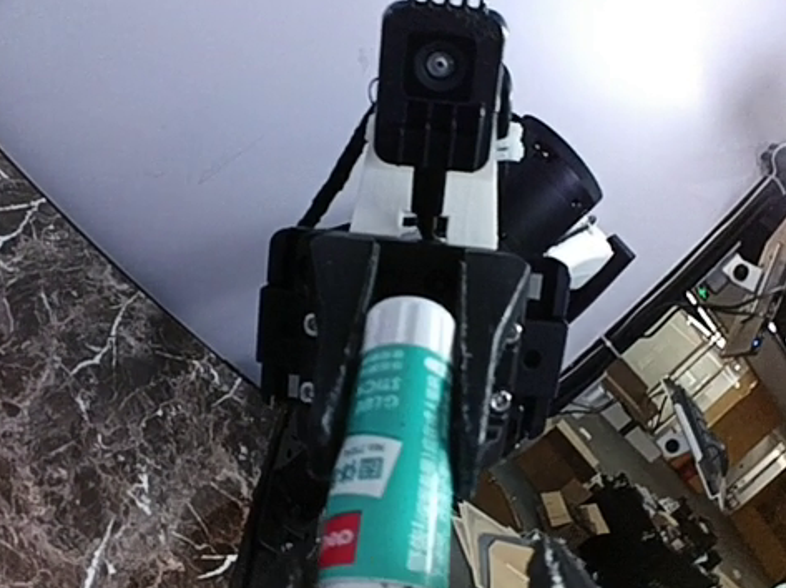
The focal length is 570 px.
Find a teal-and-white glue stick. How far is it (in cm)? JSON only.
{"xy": [384, 525], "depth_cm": 8.6}
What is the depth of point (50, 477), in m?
0.369
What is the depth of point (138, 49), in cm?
64.1
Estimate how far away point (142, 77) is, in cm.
65.3
